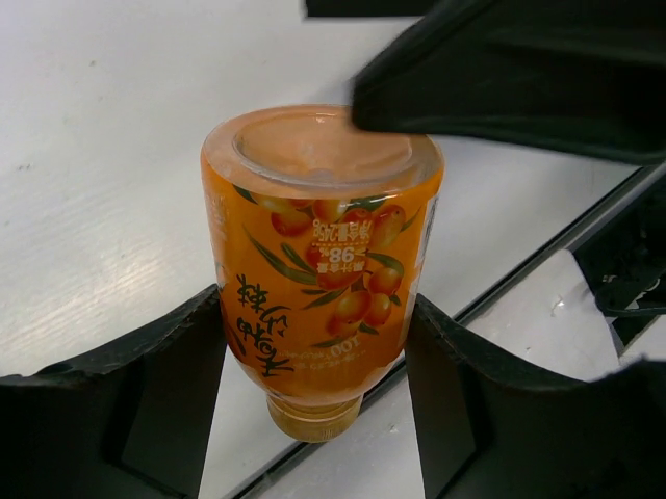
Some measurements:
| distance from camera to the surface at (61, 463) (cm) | 6 |
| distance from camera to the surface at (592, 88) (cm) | 10 |
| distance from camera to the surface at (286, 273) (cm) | 9 |
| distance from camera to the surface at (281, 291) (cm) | 10 |
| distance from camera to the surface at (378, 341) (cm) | 11 |
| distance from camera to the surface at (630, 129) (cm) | 10 |
